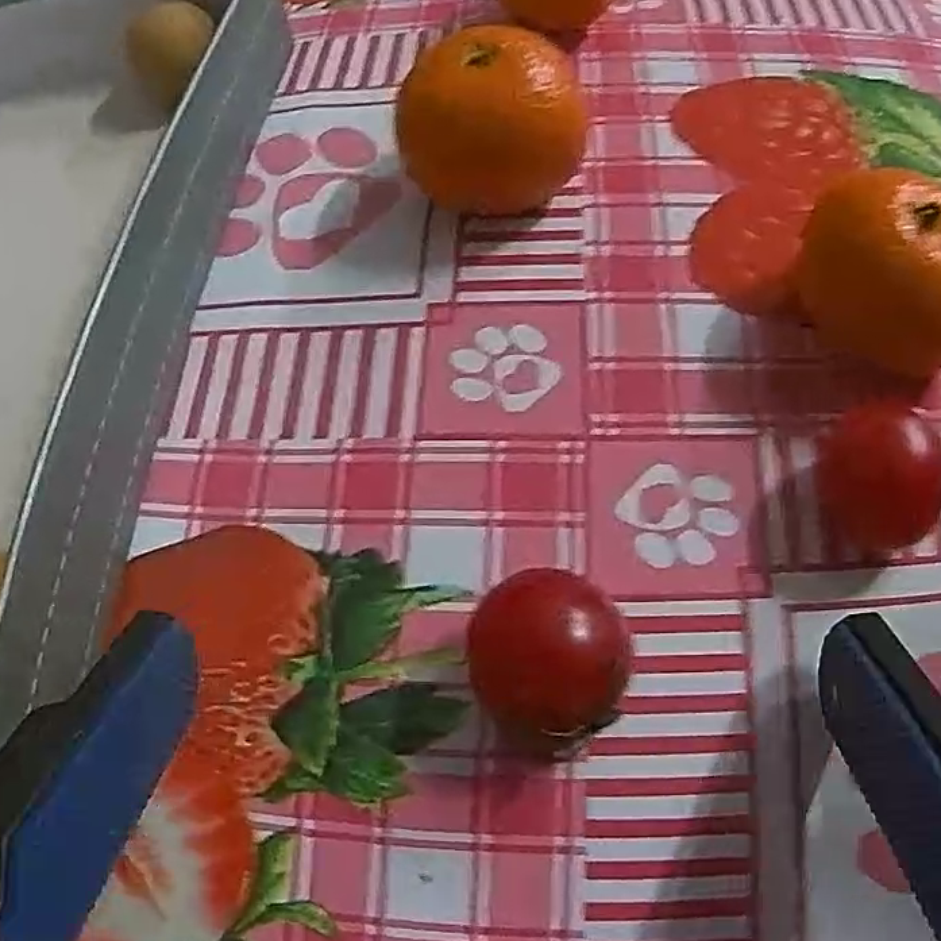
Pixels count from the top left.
A puck slides from the tan fruit near column 170, row 37 horizontally toward the right border of the image. Will it go over the image's central vertical line?

yes

Would the tan fruit near column 170, row 37 lead if the tan fruit near column 170, row 37 and the red cherry tomato near column 548, row 651 got reeled in toward the camera together?

no

If I tell you to grab whichever is farther left in the image, which do you take, the red cherry tomato near column 548, row 651 or the tan fruit near column 170, row 37?

the tan fruit

Suppose a laser rangefinder on the camera measures both. Which reflection returns sooner, the red cherry tomato near column 548, row 651 or the tan fruit near column 170, row 37?

the red cherry tomato

